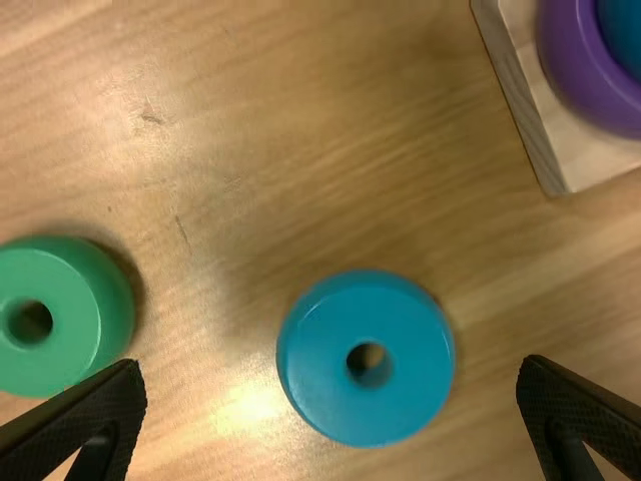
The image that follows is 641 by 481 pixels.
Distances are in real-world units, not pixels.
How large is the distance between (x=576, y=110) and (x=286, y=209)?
10.2cm

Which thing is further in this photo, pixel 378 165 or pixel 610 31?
pixel 378 165

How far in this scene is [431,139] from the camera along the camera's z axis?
0.145 m

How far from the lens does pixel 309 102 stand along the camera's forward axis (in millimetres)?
144

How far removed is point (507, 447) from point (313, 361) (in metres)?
0.090

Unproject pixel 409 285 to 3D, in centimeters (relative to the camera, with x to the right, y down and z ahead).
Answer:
(3.0, 1.7, 13.9)

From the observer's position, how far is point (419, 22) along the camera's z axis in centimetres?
14.2

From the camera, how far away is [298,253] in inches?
5.83

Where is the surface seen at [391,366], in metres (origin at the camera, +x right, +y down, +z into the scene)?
(0.023, 0.044, 0.133)

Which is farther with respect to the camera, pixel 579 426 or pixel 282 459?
pixel 282 459

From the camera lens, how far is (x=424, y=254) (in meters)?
0.148

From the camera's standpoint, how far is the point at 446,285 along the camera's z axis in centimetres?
14.9

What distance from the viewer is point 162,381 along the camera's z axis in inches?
5.96

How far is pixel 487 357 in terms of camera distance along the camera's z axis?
152mm

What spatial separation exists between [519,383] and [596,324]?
9.6cm

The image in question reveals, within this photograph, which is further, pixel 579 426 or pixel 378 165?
pixel 378 165

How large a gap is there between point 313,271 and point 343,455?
7.5 cm
